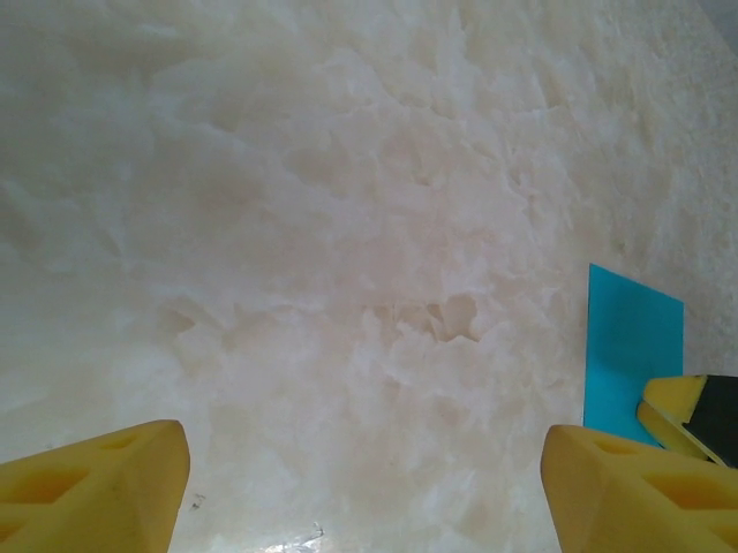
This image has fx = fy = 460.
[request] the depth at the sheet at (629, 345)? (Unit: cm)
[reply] 38.3
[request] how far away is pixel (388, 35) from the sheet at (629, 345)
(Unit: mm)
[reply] 318
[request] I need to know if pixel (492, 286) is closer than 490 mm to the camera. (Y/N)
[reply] Y
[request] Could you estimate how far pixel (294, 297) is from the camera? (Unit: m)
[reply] 0.196
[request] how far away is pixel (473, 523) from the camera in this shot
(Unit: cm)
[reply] 25.5
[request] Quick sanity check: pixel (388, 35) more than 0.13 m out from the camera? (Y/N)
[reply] Y
